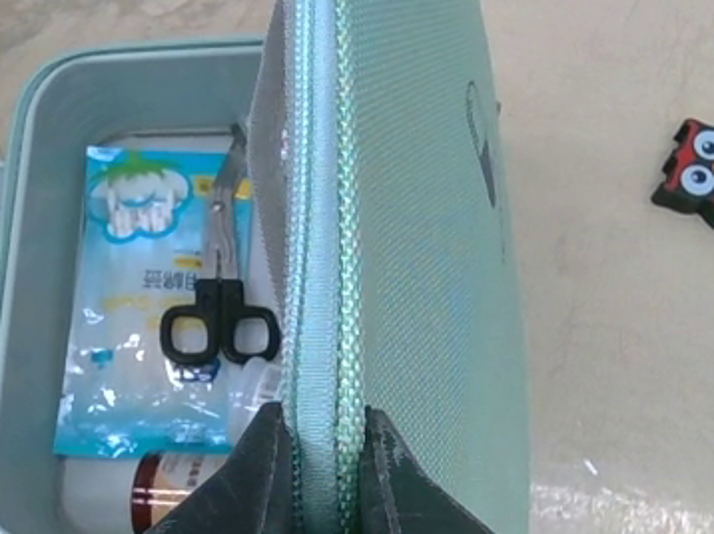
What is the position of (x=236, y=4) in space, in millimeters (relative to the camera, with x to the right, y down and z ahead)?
(-77, -166, 509)

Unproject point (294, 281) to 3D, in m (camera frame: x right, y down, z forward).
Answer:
(-0.010, 0.003, 0.126)

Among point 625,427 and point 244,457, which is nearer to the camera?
point 244,457

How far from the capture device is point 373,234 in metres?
0.141

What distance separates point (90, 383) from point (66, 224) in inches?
3.47

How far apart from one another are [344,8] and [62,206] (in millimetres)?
318

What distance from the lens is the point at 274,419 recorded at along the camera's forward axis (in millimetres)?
130

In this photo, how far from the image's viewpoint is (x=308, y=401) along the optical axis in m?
0.120

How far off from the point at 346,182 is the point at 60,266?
12.50 inches

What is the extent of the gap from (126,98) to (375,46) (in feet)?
1.013

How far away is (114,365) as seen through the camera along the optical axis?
400 millimetres

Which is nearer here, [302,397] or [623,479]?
[302,397]

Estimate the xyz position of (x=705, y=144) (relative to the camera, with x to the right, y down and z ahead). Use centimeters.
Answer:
(18.9, -6.6, 43.6)

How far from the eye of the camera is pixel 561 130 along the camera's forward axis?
0.465 metres

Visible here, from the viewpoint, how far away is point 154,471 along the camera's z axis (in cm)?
35.6

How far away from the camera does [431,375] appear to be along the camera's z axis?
17.0cm

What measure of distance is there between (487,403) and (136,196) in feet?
0.905

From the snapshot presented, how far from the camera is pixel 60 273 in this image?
1.335 feet

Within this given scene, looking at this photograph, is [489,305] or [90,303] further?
[90,303]

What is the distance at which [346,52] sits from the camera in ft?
0.449

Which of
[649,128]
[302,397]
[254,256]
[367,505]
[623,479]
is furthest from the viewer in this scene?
[649,128]

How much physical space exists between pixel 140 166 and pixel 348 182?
1.114 feet

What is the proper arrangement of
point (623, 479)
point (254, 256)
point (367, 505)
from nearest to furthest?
point (367, 505) → point (623, 479) → point (254, 256)
